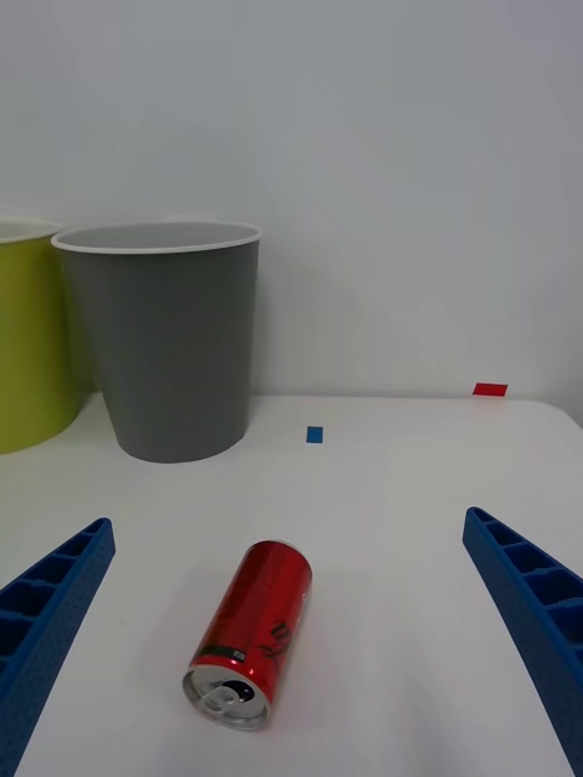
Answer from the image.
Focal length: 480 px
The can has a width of 5.0 cm.
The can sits 27.7 cm from the camera.
